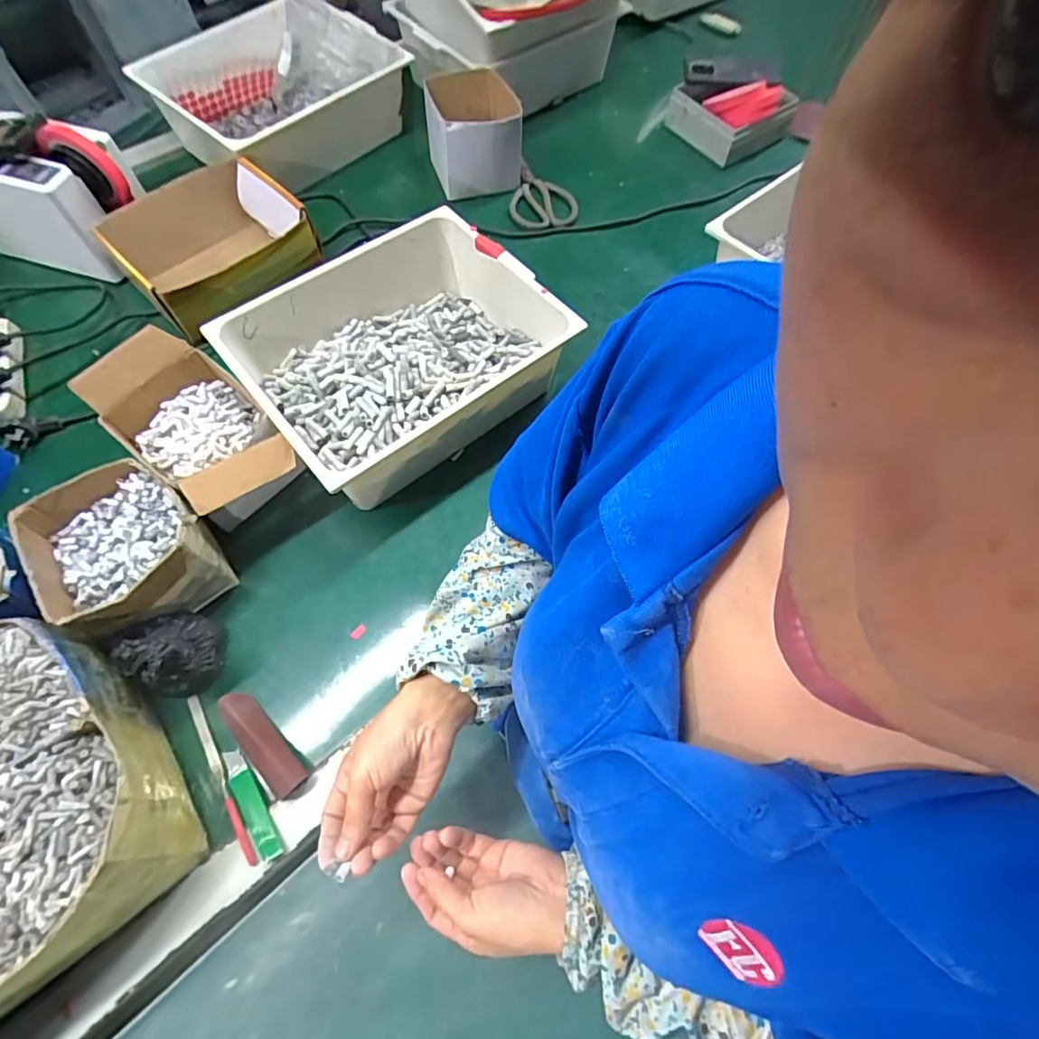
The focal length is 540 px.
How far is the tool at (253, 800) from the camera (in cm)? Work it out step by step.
Opposite edges: (229, 751), (274, 860)
True span across the view ≈ 11.3 cm
Span in pixels = √((274 − 229)² + (860 − 751)²) = 118 px
Distance from the camera = focal length × true span ÷ span in pixels = 540 × 11.3 ÷ 118 = 51.7 cm
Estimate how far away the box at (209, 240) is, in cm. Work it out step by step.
Opposite edges: (139, 290), (287, 190)
True span across the view ≈ 26.3 cm
Span in pixels = √((287 − 139)² + (290 − 190)²) = 179 px
Distance from the camera = focal length × true span ÷ span in pixels = 540 × 26.3 ÷ 179 = 79.3 cm
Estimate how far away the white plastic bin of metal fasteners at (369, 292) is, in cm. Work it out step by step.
Opposite edges: (281, 435), (529, 268)
True span across the view ≈ 38.0 cm
Span in pixels = √((529 − 281)² + (435 − 268)²) = 299 px
Distance from the camera = focal length × true span ÷ span in pixels = 540 × 38.0 ÷ 299 = 68.6 cm
